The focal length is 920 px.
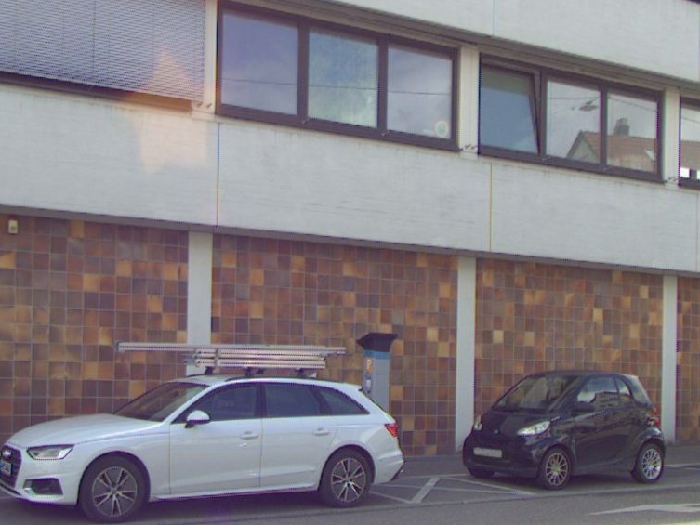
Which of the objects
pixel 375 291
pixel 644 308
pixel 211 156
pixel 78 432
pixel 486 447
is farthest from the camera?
pixel 644 308

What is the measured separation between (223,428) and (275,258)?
18.7ft

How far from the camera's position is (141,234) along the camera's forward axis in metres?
13.6

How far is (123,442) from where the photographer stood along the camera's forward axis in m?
8.79

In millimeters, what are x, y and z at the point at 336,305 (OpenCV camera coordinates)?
(-264, 684, 15452)

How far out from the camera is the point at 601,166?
62.8 ft

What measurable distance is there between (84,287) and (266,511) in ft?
16.7

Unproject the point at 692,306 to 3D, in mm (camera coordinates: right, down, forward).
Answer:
(7012, 934, 20334)

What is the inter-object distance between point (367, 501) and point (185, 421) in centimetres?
248

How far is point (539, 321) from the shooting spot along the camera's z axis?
59.1 feet

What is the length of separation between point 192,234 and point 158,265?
0.76 meters

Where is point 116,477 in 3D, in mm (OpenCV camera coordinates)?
(-2316, 2045, 8761)

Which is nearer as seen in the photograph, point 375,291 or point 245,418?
point 245,418

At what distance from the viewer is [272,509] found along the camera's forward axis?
9630mm

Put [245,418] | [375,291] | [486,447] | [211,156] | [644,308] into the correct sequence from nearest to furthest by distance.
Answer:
[245,418] → [486,447] → [211,156] → [375,291] → [644,308]

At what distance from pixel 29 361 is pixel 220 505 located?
4.43m

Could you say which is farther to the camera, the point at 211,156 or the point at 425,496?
the point at 211,156

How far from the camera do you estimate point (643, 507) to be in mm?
10642

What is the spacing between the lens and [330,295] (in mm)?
15425

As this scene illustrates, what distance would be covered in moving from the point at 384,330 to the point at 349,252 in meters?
2.64

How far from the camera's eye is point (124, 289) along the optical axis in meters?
13.4

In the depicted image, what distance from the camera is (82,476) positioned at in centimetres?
853

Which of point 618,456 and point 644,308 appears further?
point 644,308
